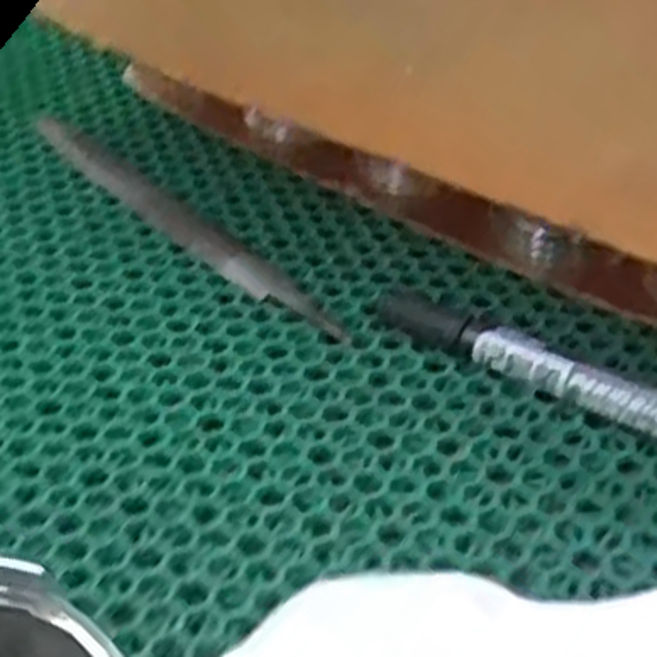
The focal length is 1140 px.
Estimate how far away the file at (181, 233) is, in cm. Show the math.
Endpoints: (35, 120), (345, 340)
Real size: about 16.5 cm
Apparent size = sqrt((345 - 35)^2 + (340 - 120)^2) = 380 px
Depth = focal length * real size / apparent size = 1140 * 16.5 / 380 = 49.5 cm
